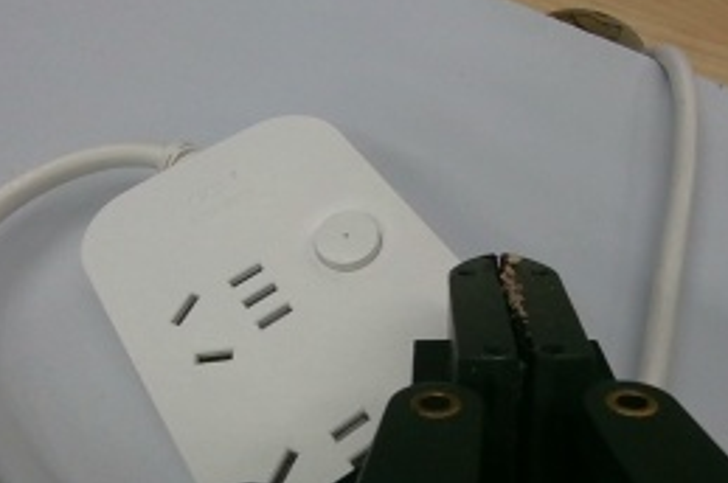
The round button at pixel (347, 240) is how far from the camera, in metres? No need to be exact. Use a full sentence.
The camera is separated from the round button at pixel (347, 240) by 0.13 m.
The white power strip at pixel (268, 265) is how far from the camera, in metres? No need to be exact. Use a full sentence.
The camera is separated from the white power strip at pixel (268, 265) by 0.13 m.
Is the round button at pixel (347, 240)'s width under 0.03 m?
yes
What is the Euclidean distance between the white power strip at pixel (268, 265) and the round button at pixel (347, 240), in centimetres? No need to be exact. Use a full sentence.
The actual distance between the white power strip at pixel (268, 265) and the round button at pixel (347, 240) is close to 2 cm.
